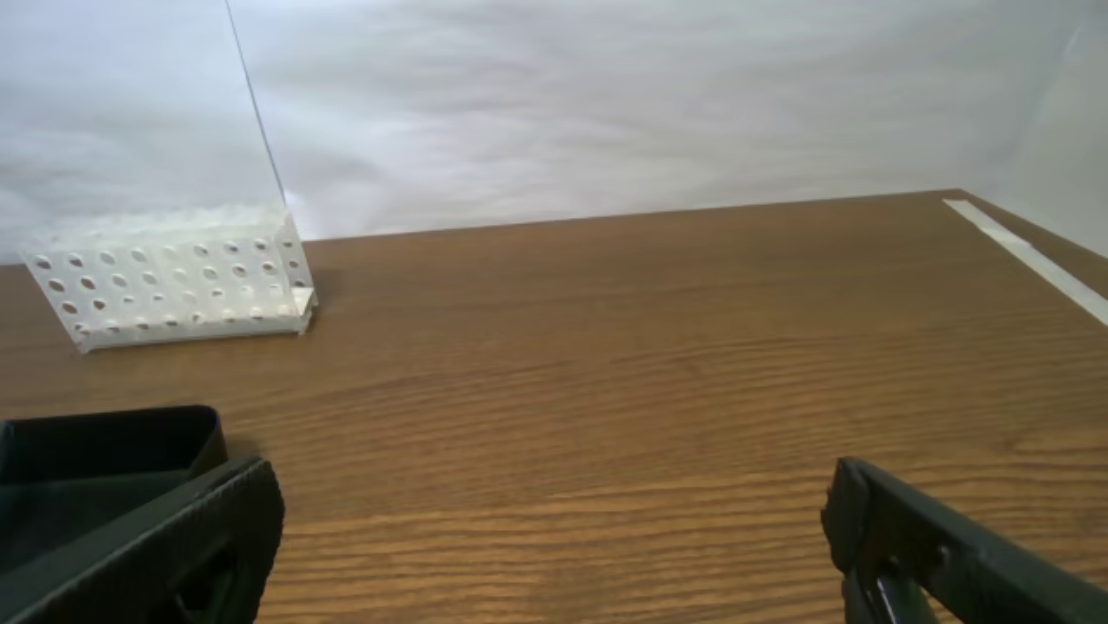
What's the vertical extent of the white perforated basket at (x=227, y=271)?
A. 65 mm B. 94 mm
B
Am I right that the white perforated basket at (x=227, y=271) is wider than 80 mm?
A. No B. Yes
B
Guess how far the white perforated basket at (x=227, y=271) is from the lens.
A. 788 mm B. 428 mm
B
